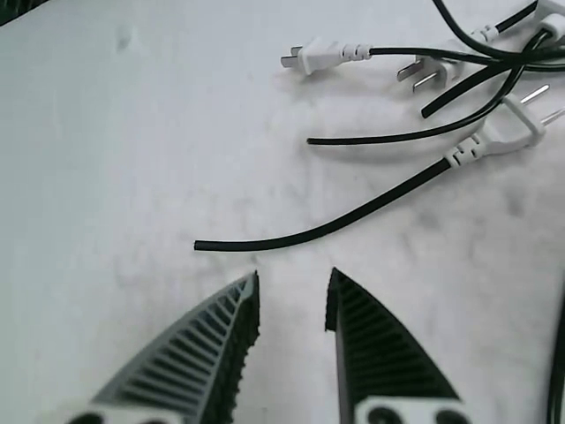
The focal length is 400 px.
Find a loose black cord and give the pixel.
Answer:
(291, 237)

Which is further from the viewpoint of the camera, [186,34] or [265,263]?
[186,34]

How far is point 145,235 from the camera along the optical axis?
0.760 feet

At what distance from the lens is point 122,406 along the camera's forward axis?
7.7 centimetres

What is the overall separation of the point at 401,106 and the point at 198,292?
0.142 meters

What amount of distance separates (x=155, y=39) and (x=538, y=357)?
0.309 meters

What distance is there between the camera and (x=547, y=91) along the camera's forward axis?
7.20 inches

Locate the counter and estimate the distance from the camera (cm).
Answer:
(132, 158), 26.1 cm

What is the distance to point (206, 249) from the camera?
213mm

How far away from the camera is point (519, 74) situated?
0.603 ft

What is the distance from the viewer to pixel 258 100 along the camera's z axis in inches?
9.58

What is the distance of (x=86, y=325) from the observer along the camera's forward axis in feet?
0.724

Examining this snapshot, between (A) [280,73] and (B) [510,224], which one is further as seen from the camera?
(A) [280,73]

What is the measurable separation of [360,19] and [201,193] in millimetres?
141

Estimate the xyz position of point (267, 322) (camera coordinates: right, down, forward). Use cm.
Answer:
(-0.7, 5.1, 18.5)

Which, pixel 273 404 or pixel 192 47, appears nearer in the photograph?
pixel 273 404

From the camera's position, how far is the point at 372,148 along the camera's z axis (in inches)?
7.97

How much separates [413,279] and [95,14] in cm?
34.8

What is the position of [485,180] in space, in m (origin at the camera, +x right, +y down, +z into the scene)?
(0.089, -0.014, 0.177)
